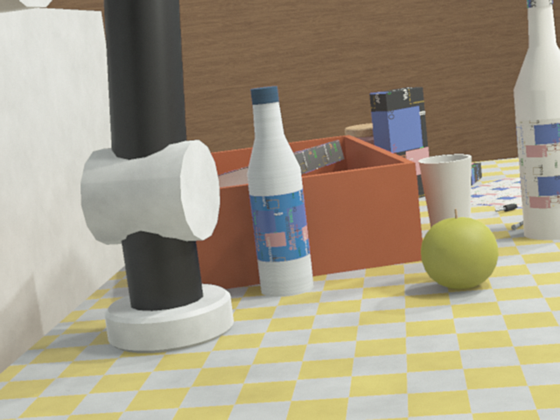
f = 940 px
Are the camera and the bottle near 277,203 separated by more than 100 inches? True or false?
False.
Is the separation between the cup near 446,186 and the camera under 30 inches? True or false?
False.
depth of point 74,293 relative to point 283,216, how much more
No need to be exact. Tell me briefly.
Along the optical axis, point 74,293 is offset behind point 283,216 by 24 inches.
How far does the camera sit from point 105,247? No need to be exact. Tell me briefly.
The distance between the lens and point 105,247 is 72 inches.
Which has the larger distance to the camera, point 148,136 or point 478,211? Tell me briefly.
Between point 148,136 and point 478,211, the one lying at greater depth is point 478,211.
